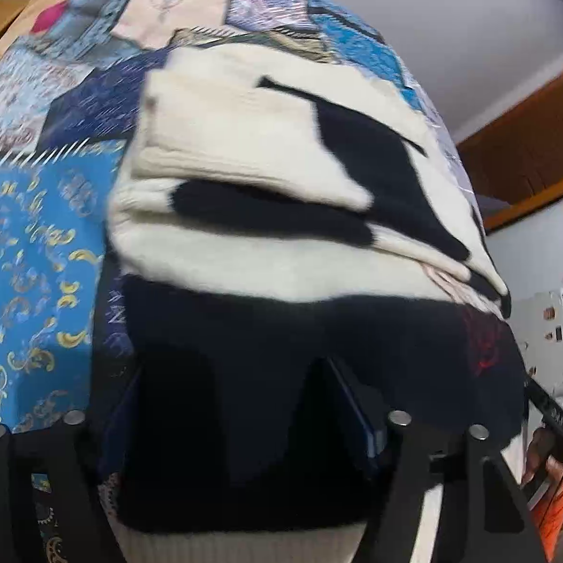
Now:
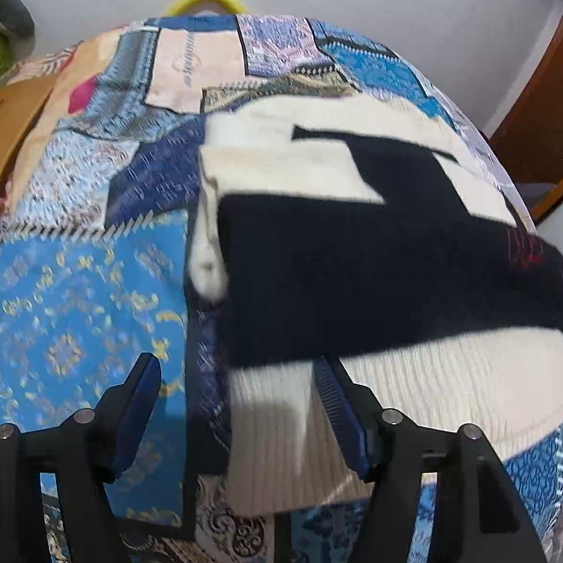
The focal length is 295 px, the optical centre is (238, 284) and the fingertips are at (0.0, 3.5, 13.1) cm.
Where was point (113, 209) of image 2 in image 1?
[47, 132]
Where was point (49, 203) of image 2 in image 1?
out of view
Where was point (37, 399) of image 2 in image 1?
out of view
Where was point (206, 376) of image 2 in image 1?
[114, 329]
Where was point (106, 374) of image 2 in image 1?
[10, 316]
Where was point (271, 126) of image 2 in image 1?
[236, 69]
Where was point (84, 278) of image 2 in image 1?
[3, 207]
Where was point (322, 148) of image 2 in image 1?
[285, 101]
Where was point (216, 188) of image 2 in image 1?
[155, 112]
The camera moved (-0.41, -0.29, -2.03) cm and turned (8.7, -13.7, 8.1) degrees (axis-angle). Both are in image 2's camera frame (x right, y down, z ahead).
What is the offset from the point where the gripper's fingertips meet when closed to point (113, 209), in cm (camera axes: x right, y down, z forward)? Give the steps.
In image 1: (47, 132)
Lens distortion: too large to triangulate
Estimated depth ≈ 23.4 cm
Right of the camera ≈ -10.9 cm
Down from the camera ≈ -6.6 cm
From the fingertips = (right, down, depth) - fingertips = (-10.9, -6.6, 23.4) - (0.0, 3.5, 13.1) = (-10.9, -10.1, 10.3) cm
Would the fingertips close on that exact spot? no
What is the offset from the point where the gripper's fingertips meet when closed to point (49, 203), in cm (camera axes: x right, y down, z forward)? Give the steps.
In image 1: out of view, so can't triangulate
Estimated depth ≈ 22.2 cm
Right of the camera ≈ -17.3 cm
Down from the camera ≈ -7.4 cm
From the fingertips = (right, down, depth) - fingertips = (-17.3, -7.4, 22.2) - (0.0, 3.5, 13.1) = (-17.3, -10.9, 9.1) cm
Would the fingertips close on that exact spot? no
